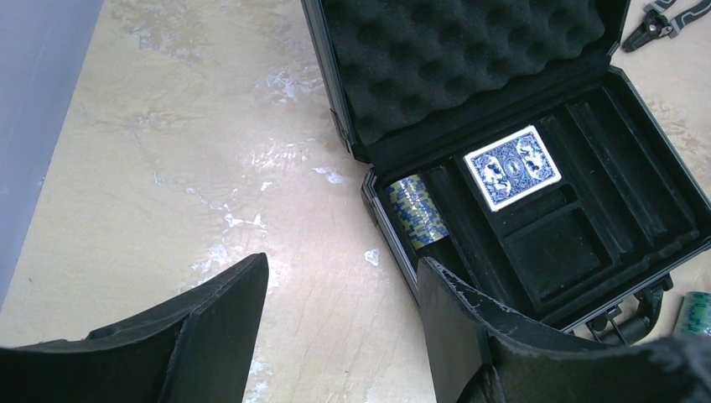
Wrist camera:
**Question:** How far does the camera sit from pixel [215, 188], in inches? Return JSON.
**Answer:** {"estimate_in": 14.7}

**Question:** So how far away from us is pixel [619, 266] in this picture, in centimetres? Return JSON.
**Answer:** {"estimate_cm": 36.8}

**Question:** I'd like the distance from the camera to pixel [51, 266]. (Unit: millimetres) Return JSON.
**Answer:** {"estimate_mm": 343}

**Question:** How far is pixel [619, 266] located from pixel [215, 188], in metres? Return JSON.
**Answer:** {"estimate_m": 0.424}

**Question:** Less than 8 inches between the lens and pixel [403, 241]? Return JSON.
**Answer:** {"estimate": false}

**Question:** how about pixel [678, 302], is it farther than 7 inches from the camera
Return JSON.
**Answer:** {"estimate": true}

